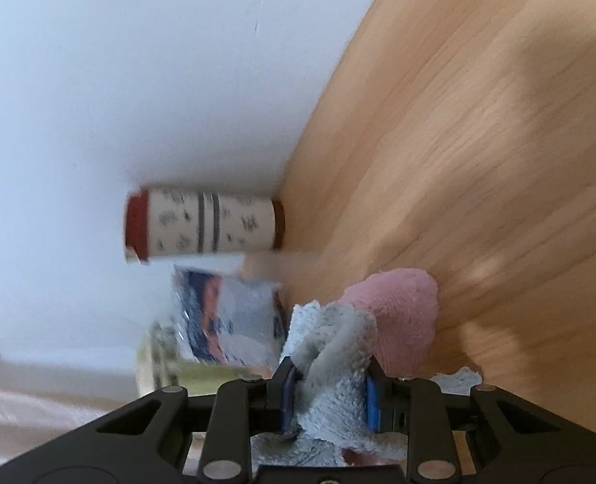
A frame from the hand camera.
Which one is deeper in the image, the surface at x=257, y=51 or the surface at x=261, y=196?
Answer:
The surface at x=261, y=196
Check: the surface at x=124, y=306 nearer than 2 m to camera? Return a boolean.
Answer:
True
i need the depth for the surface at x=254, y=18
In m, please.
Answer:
Approximately 0.246 m
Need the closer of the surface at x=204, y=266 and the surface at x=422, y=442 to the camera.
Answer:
The surface at x=422, y=442
